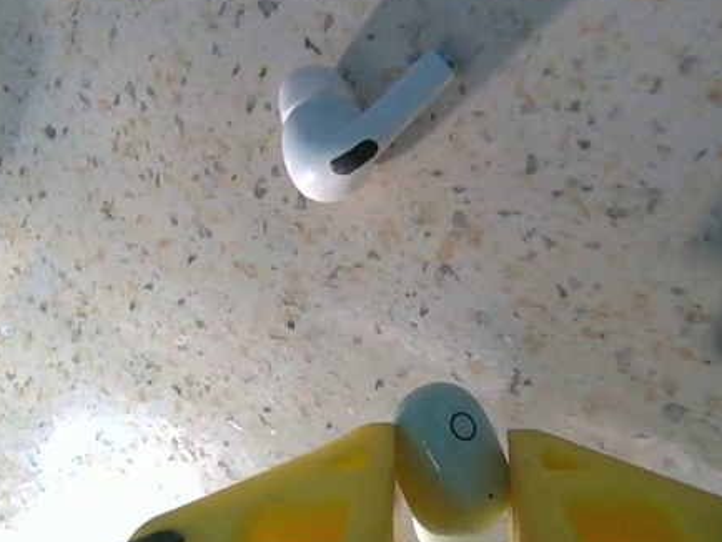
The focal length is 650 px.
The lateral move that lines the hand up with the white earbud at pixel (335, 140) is 19 millimeters to the left.
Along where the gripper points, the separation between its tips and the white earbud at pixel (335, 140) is 27 millimeters.
